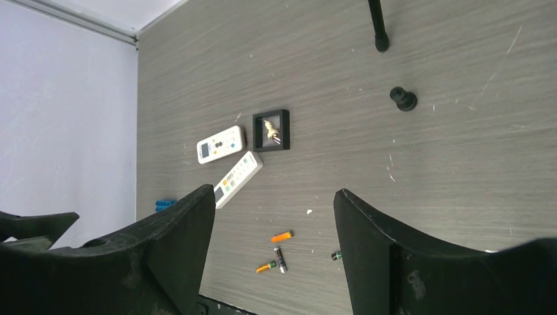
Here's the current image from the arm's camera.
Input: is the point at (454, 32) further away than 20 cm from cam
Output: Yes.
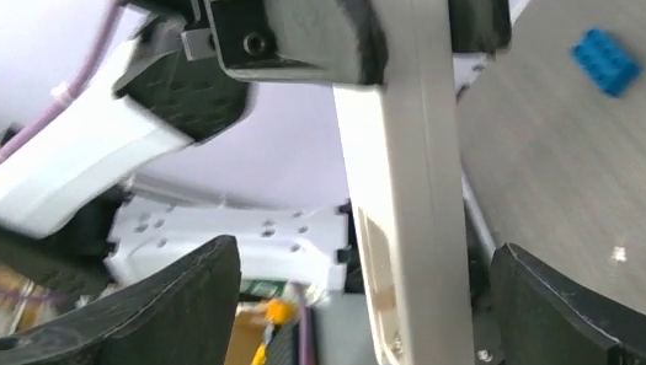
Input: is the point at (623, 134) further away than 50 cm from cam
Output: No.
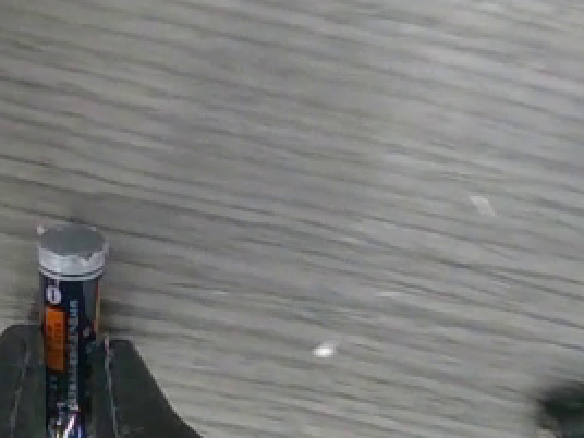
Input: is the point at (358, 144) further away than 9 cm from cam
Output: Yes.
